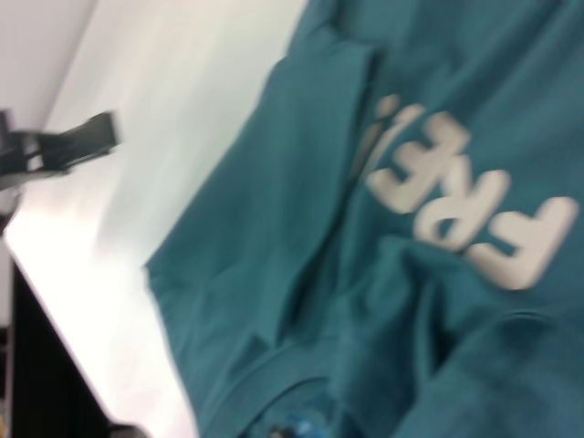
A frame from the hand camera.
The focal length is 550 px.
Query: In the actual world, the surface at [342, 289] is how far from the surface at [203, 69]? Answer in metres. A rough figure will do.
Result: 0.29 meters
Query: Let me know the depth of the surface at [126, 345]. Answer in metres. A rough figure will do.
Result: 0.48 meters
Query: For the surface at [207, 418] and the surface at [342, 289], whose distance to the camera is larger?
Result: the surface at [207, 418]
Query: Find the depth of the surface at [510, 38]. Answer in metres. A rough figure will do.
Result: 0.28 meters
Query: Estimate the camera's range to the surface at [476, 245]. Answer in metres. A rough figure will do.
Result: 0.27 meters
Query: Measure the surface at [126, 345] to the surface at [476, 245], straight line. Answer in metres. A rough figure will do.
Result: 0.33 meters
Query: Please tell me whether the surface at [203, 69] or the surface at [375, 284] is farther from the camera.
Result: the surface at [203, 69]
